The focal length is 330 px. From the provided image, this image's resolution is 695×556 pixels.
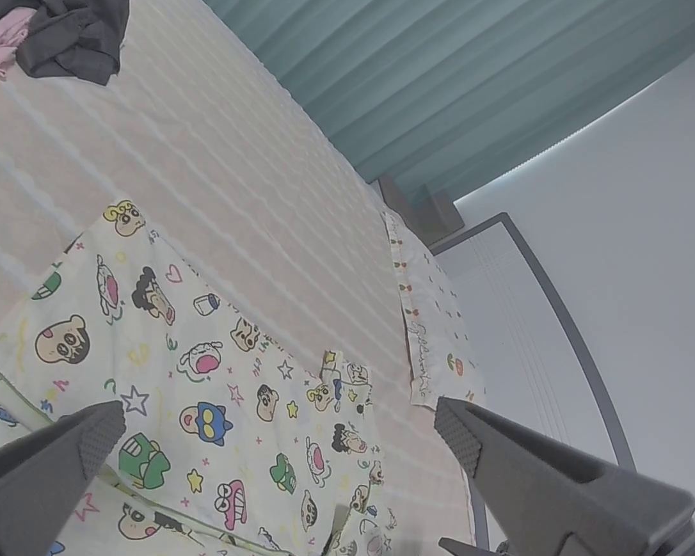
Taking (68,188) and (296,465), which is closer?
(68,188)

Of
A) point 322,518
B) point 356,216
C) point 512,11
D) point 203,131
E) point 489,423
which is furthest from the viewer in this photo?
point 512,11

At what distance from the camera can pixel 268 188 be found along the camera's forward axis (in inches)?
25.06

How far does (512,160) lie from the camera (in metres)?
1.719

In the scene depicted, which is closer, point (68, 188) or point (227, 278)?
point (68, 188)

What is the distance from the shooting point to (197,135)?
0.498 m

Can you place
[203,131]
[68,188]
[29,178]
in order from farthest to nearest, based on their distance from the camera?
[203,131] → [68,188] → [29,178]

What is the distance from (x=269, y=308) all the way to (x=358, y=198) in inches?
30.44

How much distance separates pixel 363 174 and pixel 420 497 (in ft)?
4.979

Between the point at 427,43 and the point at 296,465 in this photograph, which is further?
the point at 427,43

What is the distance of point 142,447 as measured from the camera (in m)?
0.234

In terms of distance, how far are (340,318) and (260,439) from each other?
0.329 meters

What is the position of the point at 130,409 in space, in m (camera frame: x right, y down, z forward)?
(-0.180, 0.119, 0.237)

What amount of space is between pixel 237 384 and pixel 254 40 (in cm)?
146.3

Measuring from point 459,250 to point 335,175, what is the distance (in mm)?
770

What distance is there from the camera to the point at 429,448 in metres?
0.762

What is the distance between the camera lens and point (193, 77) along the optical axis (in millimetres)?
574

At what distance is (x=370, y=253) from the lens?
0.992 meters

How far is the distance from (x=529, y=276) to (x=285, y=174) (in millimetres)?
1052

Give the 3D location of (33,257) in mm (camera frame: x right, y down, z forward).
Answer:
(-269, -12, 207)

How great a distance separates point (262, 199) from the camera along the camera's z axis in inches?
23.35

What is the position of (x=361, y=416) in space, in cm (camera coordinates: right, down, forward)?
(2.7, 22.7, 53.6)

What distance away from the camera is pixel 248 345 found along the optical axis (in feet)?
1.319
